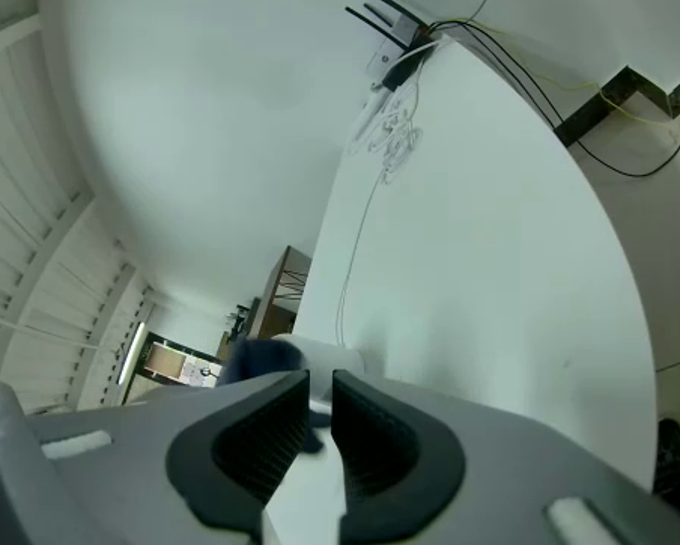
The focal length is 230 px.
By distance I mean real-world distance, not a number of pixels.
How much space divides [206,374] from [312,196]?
13.060 feet

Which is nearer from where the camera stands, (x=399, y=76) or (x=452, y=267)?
(x=452, y=267)

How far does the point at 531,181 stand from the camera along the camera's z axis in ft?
0.446

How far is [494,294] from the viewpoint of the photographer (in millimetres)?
145

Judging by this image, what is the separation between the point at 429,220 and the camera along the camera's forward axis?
0.244 metres

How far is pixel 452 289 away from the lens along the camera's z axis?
0.183m

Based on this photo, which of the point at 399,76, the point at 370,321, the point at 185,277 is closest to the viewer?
the point at 370,321

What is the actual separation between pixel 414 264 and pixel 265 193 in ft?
3.928

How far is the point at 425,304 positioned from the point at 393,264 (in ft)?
0.286

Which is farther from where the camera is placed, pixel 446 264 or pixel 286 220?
pixel 286 220

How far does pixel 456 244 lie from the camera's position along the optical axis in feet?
0.643

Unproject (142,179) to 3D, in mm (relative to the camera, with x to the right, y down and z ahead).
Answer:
(-1394, -649, 1227)

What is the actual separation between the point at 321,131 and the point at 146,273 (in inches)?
134.60

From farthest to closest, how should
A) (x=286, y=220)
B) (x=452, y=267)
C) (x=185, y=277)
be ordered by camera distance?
1. (x=185, y=277)
2. (x=286, y=220)
3. (x=452, y=267)

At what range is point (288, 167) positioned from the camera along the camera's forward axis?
106.5 centimetres

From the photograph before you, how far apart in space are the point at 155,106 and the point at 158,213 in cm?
100.1

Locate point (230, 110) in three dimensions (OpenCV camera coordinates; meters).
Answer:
(-0.478, -0.716, 0.818)

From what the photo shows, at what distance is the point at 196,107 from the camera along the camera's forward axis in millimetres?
802

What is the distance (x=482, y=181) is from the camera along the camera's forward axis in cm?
18.6

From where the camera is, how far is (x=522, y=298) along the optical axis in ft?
0.405

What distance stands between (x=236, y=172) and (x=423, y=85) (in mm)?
1066

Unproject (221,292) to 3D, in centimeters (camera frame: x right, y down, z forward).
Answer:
(-150.3, 26.7, 270.7)
